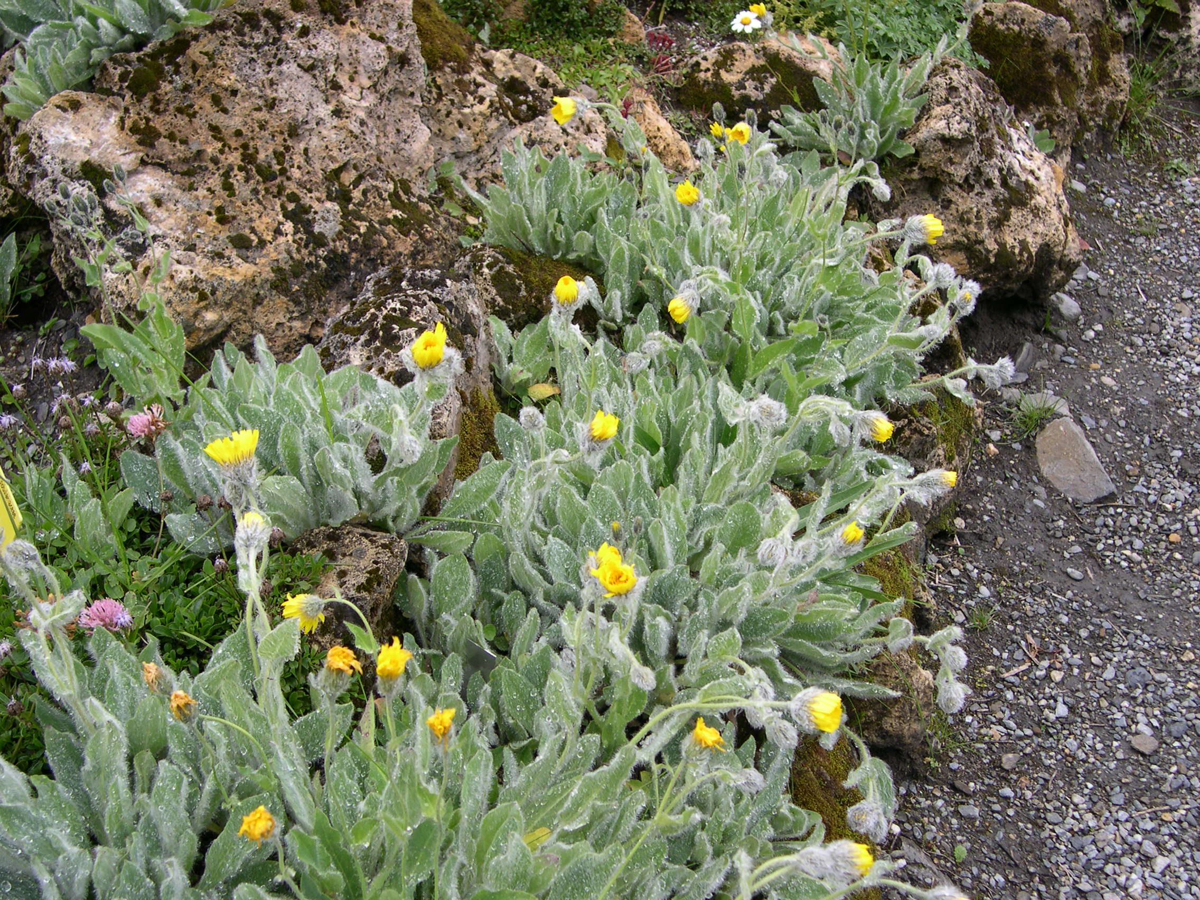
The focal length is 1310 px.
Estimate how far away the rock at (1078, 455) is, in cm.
165.0
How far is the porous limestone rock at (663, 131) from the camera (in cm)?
170.0
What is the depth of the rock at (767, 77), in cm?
184.0
